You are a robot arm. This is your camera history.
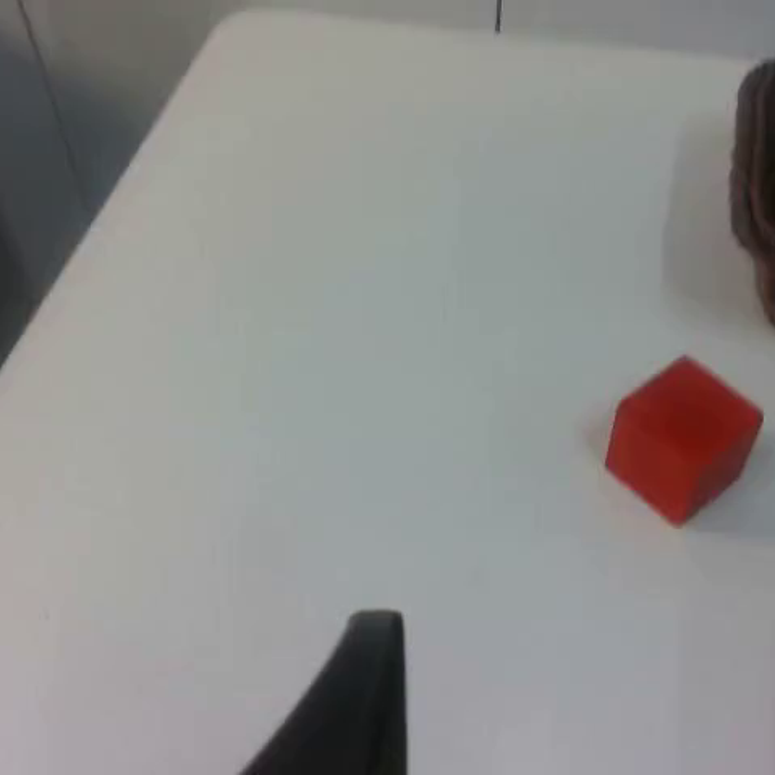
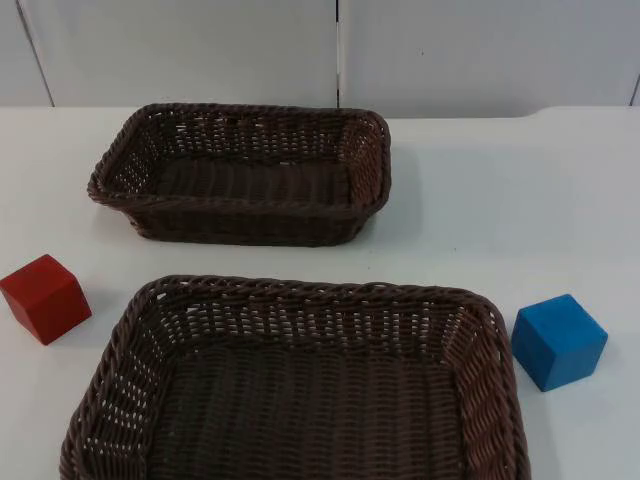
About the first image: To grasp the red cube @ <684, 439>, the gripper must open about 6.8cm.
